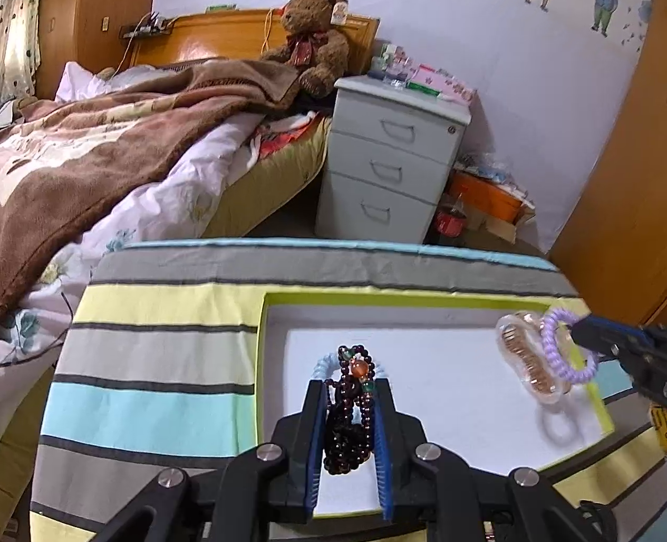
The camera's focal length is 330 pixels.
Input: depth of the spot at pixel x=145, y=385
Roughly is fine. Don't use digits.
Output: Nineteen centimetres
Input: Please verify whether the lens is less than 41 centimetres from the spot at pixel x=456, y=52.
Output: Nope
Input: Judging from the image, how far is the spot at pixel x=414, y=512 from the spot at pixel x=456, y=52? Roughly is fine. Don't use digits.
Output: One hundred forty-three centimetres
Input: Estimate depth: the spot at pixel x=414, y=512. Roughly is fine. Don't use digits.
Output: Six centimetres
